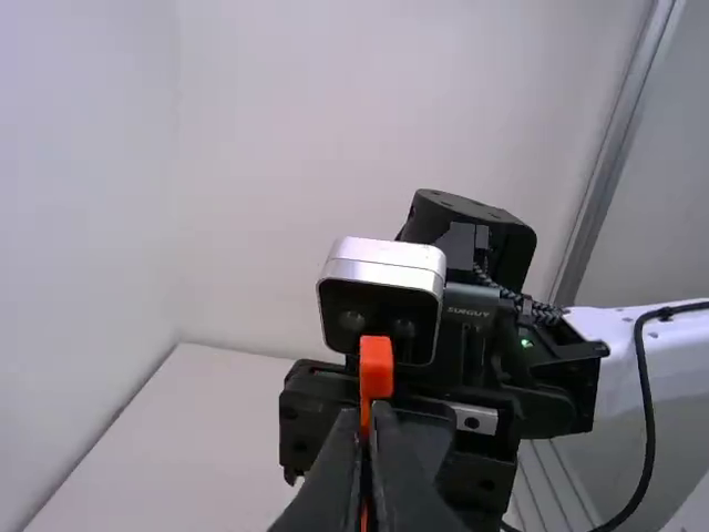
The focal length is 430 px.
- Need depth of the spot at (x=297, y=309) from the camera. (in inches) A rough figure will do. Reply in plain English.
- I'd say 37 inches.
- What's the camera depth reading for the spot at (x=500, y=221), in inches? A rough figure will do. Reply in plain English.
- Around 9 inches.
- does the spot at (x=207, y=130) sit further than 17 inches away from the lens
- Yes.
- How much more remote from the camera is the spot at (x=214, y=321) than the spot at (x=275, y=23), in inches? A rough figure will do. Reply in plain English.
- I'd say 9 inches.
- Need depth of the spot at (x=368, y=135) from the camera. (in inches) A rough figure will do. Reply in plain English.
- Roughly 31 inches.
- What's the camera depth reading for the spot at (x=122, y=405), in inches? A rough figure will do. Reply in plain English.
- About 30 inches.
